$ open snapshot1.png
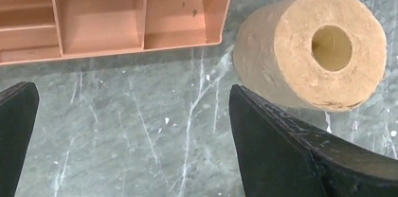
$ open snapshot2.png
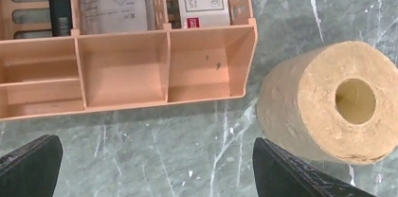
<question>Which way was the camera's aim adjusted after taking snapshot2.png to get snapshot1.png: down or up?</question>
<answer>down</answer>
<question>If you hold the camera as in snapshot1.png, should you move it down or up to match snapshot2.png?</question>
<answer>up</answer>
